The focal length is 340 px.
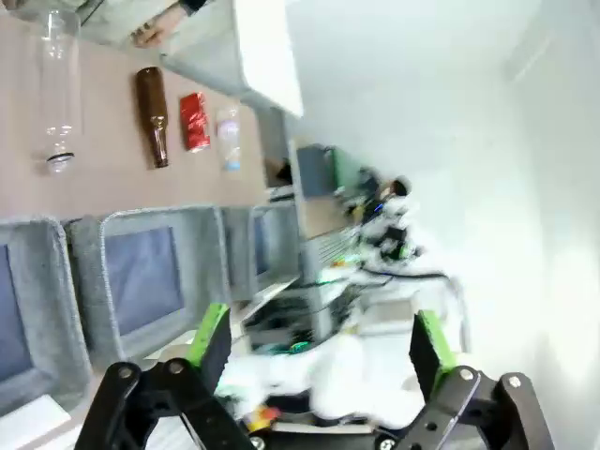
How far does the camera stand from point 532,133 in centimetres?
267.1

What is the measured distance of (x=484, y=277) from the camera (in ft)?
10.31

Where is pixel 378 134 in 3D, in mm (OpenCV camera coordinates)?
(830, -1011, 3441)

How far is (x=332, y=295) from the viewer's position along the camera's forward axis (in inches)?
84.48

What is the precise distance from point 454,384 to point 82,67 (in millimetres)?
623

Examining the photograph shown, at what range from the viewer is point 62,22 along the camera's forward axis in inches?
15.10

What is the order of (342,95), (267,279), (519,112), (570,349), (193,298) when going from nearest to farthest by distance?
(193,298), (267,279), (570,349), (519,112), (342,95)

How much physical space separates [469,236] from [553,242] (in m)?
0.90

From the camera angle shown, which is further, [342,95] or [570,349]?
[342,95]

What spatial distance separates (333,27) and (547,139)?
2.17 metres

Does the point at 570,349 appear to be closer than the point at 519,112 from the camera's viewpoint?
Yes

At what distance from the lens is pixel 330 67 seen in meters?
3.13

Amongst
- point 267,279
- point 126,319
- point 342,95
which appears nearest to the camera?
point 126,319

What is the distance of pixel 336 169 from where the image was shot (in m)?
2.11

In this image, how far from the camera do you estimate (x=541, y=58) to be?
2199 millimetres

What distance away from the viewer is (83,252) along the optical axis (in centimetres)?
37.0

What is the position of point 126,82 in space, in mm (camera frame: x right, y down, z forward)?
(-324, -276, 535)

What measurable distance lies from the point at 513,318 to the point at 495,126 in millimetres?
2014

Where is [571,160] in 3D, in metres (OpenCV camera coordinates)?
(2.293, -0.585, 2.174)

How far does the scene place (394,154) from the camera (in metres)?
3.40

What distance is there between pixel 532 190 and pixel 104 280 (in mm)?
3639

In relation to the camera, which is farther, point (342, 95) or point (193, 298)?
point (342, 95)

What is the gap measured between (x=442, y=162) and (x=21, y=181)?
11.403 ft
